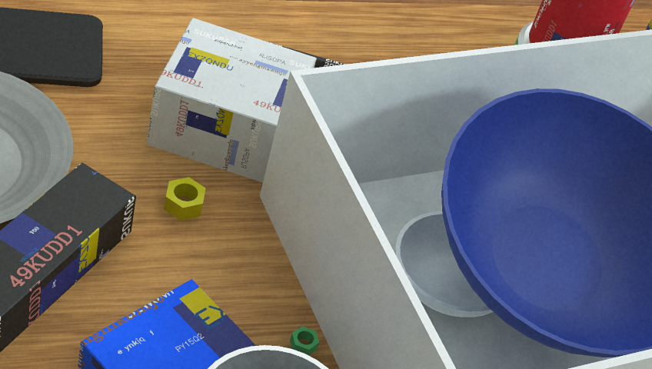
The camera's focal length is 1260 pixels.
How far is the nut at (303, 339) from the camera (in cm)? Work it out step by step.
Real size ≈ 1.8 cm
Edges: (292, 335), (317, 345)
Apparent size = √((317 - 292)² + (345 - 335)²) = 27 px
Depth = focal length · real size / apparent size = 1260 · 1.8 / 27 = 84.0 cm
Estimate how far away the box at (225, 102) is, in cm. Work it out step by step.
Real size ≈ 10.0 cm
Edges: (206, 163), (248, 35)
Apparent size = √((248 - 206)² + (163 - 35)²) = 135 px
Depth = focal length · real size / apparent size = 1260 · 10.0 / 135 = 93.3 cm
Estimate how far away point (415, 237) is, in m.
0.88
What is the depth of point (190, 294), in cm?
79.1
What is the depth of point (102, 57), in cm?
96.4
